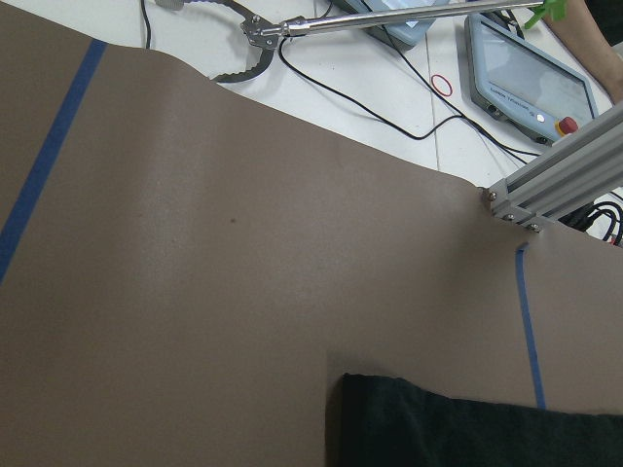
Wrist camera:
Query: Depth estimate for point (x=339, y=383), please. (Unit: centimetres)
Result: 30.1 centimeters.
Query: I want to know how far point (x=603, y=356) is from the camera. (Unit: centimetres)
Result: 43.2 centimeters.
Query: Camera-to-point (x=480, y=339) range? (Unit: centimetres)
Result: 37.1 centimeters.
